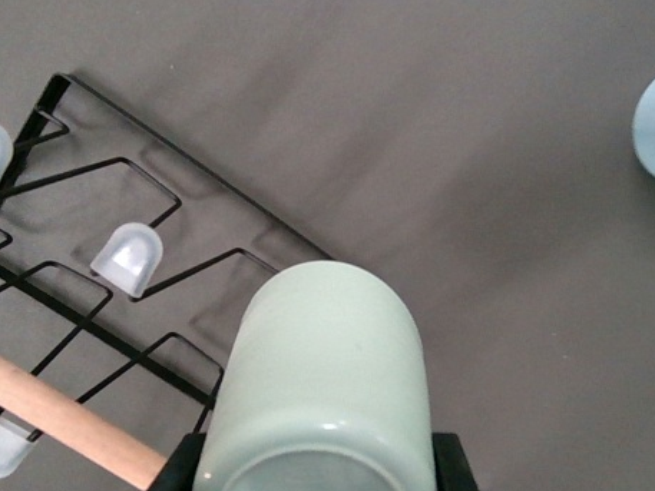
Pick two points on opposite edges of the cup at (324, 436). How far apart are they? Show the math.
Physical size ≈ 5.3 cm
Opposite edges: (208, 436), (430, 436)
Size in the image = 430 - 208 = 222 px
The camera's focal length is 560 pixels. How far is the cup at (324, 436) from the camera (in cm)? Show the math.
Distance from the camera = focal length * physical size / size in the image = 560 * 5.3 / 222 = 13.4 cm
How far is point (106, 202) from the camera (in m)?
0.345
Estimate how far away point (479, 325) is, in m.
0.378
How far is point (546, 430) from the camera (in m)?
0.402
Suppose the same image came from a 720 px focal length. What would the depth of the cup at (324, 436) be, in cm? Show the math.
Distance from the camera = focal length * physical size / size in the image = 720 * 5.3 / 222 = 17.2 cm
